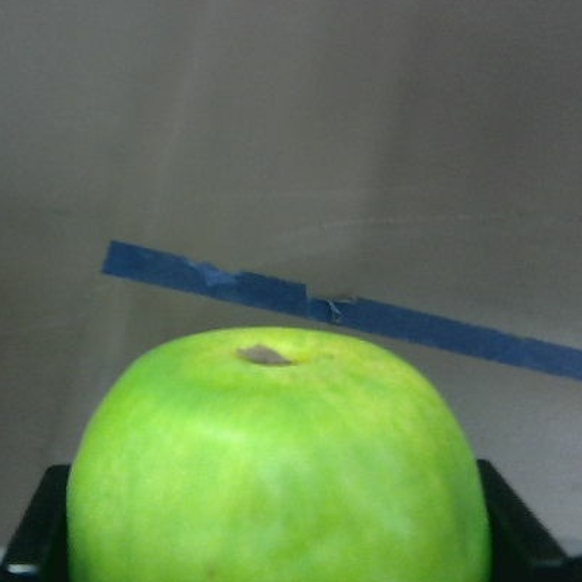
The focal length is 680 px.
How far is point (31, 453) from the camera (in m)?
0.196
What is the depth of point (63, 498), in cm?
13.3
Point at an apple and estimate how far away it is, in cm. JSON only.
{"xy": [252, 457], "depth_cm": 12.6}
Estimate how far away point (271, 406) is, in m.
0.137
